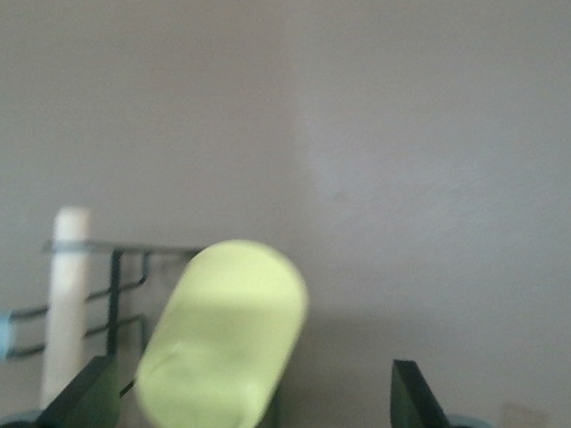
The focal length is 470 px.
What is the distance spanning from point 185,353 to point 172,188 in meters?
0.197

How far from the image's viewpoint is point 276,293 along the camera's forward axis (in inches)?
8.95

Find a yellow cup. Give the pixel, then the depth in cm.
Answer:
[221, 344], 19.6 cm

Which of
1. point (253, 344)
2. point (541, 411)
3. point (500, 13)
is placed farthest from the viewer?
point (500, 13)

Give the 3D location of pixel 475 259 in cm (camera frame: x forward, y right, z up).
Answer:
(32.9, 13.5, -3.2)

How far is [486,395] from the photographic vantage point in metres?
0.319

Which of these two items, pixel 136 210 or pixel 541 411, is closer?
pixel 541 411

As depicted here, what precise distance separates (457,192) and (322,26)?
0.545 feet

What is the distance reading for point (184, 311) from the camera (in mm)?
212

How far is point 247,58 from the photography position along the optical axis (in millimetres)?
369

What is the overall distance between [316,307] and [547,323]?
160 millimetres

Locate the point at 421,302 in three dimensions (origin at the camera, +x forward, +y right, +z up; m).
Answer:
(0.331, 0.097, -0.063)

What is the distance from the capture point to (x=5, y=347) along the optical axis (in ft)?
0.685

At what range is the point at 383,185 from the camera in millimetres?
344

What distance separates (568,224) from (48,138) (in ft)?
1.339

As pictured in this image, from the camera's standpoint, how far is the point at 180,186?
36.6cm

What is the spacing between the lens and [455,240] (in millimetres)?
332

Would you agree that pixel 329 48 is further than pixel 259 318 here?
Yes
